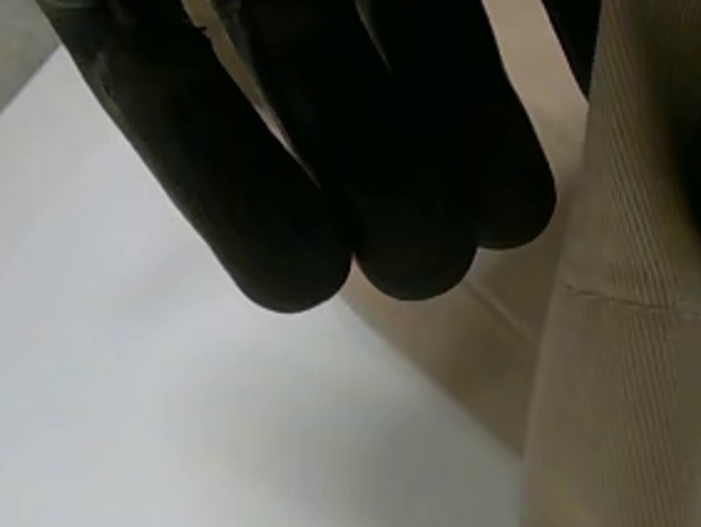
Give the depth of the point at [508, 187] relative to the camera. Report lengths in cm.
13.7 centimeters
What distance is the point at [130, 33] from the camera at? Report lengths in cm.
12.2 centimeters
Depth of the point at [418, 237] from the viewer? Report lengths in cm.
12.6 centimeters
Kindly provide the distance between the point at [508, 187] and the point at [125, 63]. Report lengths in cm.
5.2 centimeters
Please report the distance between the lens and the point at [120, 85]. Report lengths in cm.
12.3 centimeters
